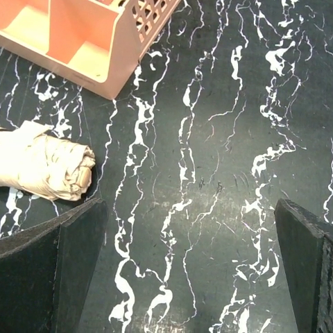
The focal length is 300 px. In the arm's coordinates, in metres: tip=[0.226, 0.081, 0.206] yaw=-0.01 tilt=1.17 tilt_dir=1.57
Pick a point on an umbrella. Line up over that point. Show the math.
Umbrella: pixel (8, 163)
Where the gripper would land: (198, 236)
Error right in the image: about -0.193 m
Error up in the image: about 0.069 m
Image right, in the arm's axes = (cos(yaw), sin(yaw)) = (cos(-0.01), sin(-0.01)) = (1.000, -0.010)
Image up, in the arm's axes = (-sin(yaw), cos(yaw)) = (0.010, 1.000)
Move = error right * image right + error up * image up = -0.193 * (1.000, -0.010) + 0.069 * (0.010, 1.000) = (-0.192, 0.071) m
New position = tip + move = (0.226, 0.081) + (-0.192, 0.071) = (0.034, 0.152) m
Length of the move = sqrt((-0.192)^2 + 0.071^2) = 0.205 m
Lined up to begin with (within 0.02 m)? 0.205 >= 0.02, so no
